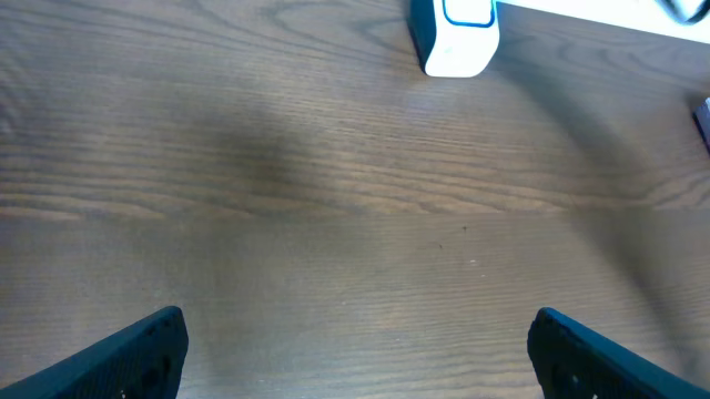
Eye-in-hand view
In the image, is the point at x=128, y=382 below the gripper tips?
Yes

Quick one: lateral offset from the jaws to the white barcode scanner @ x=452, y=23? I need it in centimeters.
Right 10.6 centimeters

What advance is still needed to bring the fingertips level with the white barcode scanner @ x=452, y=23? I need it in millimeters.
379 millimeters

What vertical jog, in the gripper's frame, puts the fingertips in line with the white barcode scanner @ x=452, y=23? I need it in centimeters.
Up 7.3 centimeters

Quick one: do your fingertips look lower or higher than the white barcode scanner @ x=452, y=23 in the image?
Lower

